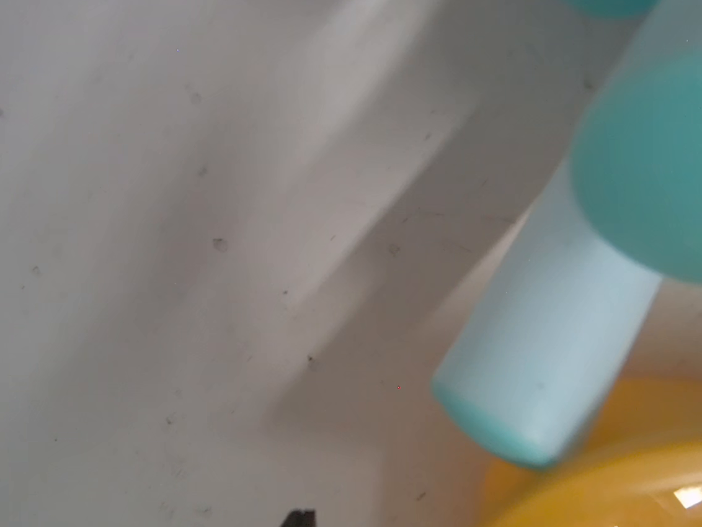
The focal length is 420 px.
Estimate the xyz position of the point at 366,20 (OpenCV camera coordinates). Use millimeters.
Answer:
(5, -64, 123)

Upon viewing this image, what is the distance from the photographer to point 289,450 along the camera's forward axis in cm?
14.0

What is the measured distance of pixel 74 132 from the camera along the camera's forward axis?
0.543 ft

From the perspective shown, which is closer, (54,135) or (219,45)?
(219,45)

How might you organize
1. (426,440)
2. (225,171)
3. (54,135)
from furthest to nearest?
(54,135) → (225,171) → (426,440)

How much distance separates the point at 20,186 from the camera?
17.7 cm

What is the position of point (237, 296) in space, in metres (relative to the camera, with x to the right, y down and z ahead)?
(-0.037, 0.011, 0.144)

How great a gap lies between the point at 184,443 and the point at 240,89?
0.116 meters

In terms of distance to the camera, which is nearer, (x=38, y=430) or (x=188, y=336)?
(x=188, y=336)

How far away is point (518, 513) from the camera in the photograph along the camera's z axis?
0.066 m

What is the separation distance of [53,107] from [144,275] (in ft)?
0.221

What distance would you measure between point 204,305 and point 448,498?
99 millimetres

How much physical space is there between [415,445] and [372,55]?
0.108m

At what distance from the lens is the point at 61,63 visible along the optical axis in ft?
0.545

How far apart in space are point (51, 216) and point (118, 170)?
0.117 feet

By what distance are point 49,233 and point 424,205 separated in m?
0.144

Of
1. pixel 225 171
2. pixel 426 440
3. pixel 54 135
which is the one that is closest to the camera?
pixel 426 440

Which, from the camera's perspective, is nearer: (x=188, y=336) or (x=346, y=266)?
(x=346, y=266)

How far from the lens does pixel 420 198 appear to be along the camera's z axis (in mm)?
120

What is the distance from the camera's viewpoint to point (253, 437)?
0.145 meters

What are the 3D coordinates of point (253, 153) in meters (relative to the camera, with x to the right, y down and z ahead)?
(-0.030, -0.032, 0.139)

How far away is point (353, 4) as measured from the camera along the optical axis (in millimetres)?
124

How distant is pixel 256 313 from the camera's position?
142mm
